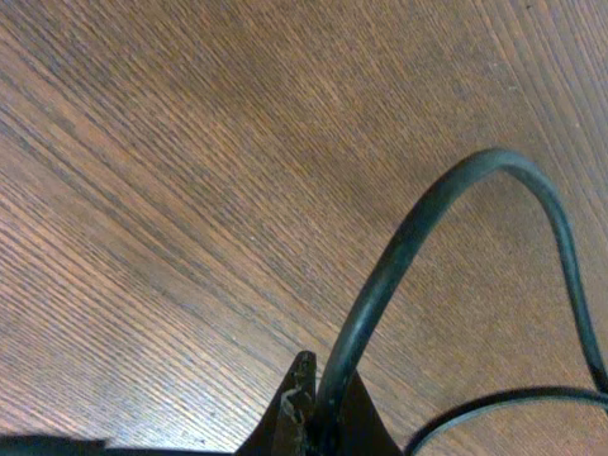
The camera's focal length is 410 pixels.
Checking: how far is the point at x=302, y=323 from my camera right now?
Maybe 6.7 inches.
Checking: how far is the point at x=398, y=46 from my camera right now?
Maybe 6.5 inches.
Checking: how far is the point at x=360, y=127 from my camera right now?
Maybe 6.4 inches.
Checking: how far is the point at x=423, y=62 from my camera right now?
Maybe 6.7 inches.
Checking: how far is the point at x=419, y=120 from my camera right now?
Maybe 6.8 inches.
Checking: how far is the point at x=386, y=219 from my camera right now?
Maybe 6.9 inches.
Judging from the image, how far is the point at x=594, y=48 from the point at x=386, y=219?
Roughly 5.8 inches in a straight line.
